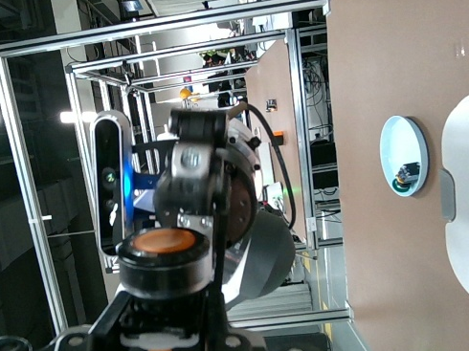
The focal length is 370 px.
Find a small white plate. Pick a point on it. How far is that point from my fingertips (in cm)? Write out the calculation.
Where the fingertips would meet: pixel (171, 313), depth ≈ 16.4 cm
Small white plate: pixel (402, 141), depth ≈ 83.3 cm
Ahead = object depth - fingertip depth = 83.3 - 16.4 = 66.9 cm
Right of the fingertips ≈ 47.8 cm
Down from the fingertips ≈ -14.5 cm
Total distance = sqrt(ahead^2 + right^2 + down^2) = sqrt(66.9^2 + 47.8^2 + (-14.5)^2) = 83.5 cm
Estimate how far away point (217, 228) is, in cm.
25.5
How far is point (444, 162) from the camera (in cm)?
45.2
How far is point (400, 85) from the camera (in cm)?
83.9
